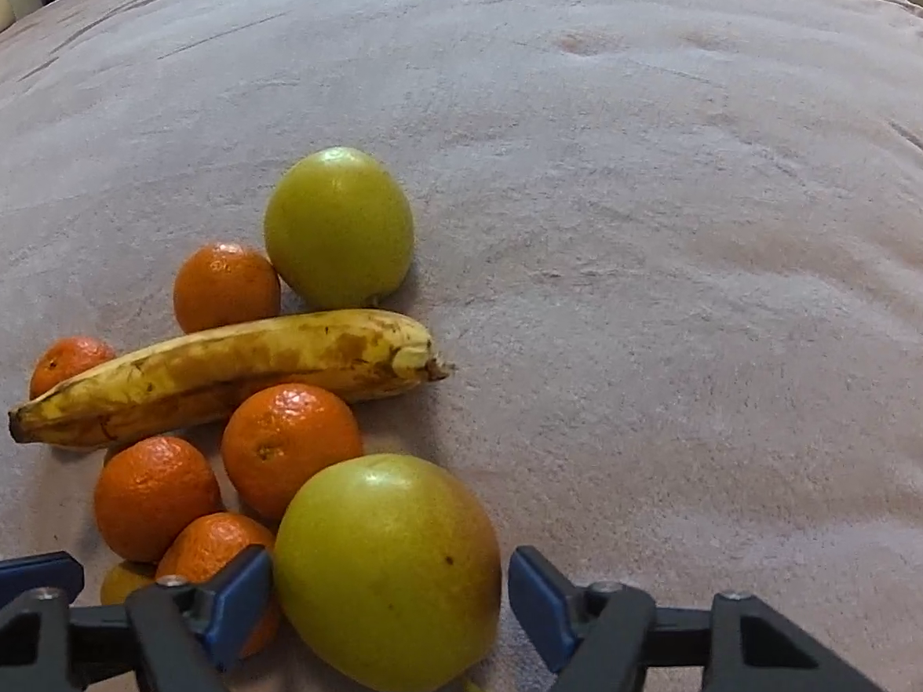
Query: narrower than 30 millimeters, the yellow fruit at <337, 216>?
Result: No.
Query: How far does the smaller orange at <289, 432> lie from the point of view of this shot? Answer in millimeters. Number only.
Result: 180
Query: Tell me the distance from the viewpoint to the yellow fruit at <337, 216>. Answer in millimeters. Number only.
Result: 219
